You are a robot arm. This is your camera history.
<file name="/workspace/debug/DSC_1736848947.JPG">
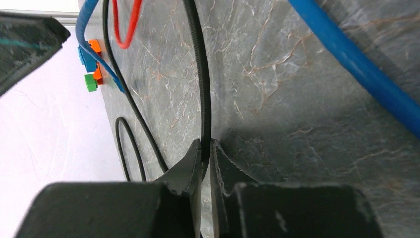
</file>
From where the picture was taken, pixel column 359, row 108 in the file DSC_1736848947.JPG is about 7.1cm away.
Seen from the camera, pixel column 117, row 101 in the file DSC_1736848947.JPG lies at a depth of 43.7cm.
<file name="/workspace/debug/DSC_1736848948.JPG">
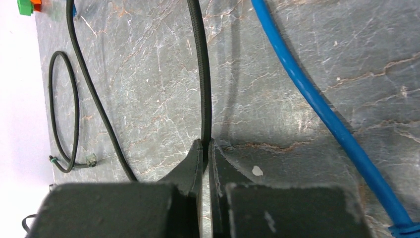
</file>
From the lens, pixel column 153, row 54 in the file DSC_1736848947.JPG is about 21.7cm away.
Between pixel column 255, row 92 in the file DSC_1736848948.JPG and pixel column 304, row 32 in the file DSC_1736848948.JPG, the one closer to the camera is pixel column 304, row 32 in the file DSC_1736848948.JPG.
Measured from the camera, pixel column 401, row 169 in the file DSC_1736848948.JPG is 8.5cm away.
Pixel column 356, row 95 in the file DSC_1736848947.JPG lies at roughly 7.1cm from the camera.
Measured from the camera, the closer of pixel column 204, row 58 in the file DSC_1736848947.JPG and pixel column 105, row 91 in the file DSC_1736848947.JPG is pixel column 204, row 58 in the file DSC_1736848947.JPG.
